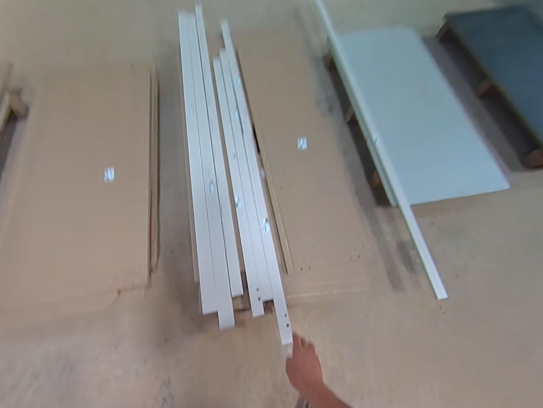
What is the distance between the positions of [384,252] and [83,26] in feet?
7.917

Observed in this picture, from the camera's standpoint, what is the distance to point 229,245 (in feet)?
3.086

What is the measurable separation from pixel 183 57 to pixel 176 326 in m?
1.379

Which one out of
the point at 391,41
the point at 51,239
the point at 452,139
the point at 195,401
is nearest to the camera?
the point at 195,401

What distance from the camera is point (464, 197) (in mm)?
1156

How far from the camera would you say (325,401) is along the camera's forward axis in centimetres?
48.0

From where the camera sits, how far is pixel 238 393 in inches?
36.29

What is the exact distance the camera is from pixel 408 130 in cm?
138.6

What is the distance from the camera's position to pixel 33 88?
4.720 feet

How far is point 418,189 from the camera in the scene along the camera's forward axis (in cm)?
138.4

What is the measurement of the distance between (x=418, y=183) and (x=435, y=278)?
0.649 m

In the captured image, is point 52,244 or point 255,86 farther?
point 255,86

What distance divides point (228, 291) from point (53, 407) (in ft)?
2.658

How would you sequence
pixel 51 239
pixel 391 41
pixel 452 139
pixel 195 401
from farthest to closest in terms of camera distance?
1. pixel 391 41
2. pixel 452 139
3. pixel 51 239
4. pixel 195 401

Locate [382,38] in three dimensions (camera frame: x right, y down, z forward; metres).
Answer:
(0.602, -0.893, 1.314)

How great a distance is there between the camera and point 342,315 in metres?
1.023

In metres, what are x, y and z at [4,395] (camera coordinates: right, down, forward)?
(-1.026, 0.735, 0.936)

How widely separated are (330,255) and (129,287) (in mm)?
772

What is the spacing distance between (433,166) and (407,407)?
42.88 inches

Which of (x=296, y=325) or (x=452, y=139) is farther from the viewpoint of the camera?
(x=452, y=139)

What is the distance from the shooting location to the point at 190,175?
1062 millimetres

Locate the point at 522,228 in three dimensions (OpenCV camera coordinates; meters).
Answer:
(1.112, 0.110, 1.079)
